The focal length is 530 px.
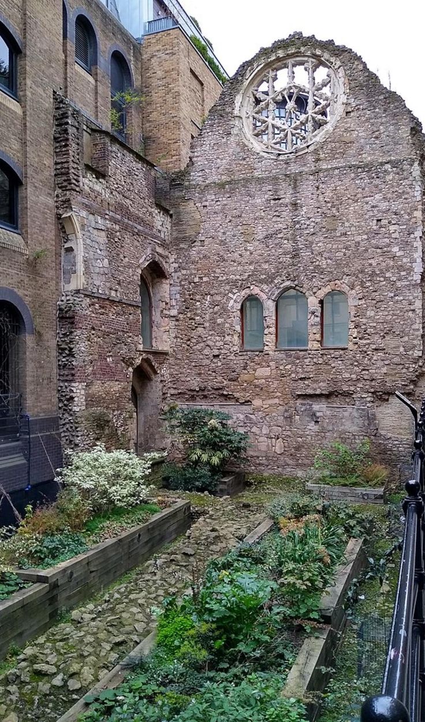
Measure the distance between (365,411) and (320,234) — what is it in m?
4.53

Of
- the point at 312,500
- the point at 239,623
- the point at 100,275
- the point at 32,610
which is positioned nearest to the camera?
the point at 239,623

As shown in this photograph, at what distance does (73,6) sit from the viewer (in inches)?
530

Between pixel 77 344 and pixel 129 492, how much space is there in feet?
12.1

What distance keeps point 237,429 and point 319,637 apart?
30.0 ft

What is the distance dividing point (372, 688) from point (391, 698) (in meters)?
4.41

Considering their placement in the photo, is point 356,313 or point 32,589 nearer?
point 32,589

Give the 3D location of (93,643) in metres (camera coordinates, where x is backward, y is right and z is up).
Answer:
(-5.82, -1.30, -3.08)

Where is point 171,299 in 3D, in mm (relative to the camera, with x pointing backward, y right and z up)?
(-14828, -1145, 1713)

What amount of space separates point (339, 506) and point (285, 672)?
4.93 m

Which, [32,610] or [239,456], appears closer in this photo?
[32,610]

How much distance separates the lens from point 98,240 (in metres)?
11.8

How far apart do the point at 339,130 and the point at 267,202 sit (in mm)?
2434

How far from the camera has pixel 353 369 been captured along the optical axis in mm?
13031

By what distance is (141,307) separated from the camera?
14.0 meters

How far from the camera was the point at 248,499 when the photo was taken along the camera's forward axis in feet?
39.4

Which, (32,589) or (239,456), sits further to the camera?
(239,456)

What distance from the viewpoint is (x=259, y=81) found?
47.5ft

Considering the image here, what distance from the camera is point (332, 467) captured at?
484 inches

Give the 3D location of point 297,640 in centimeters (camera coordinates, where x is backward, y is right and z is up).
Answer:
(-500, 80, -261)

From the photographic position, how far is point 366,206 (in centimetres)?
1289

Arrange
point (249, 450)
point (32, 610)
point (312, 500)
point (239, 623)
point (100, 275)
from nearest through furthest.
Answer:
point (239, 623)
point (32, 610)
point (312, 500)
point (100, 275)
point (249, 450)

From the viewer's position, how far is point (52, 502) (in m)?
10.3
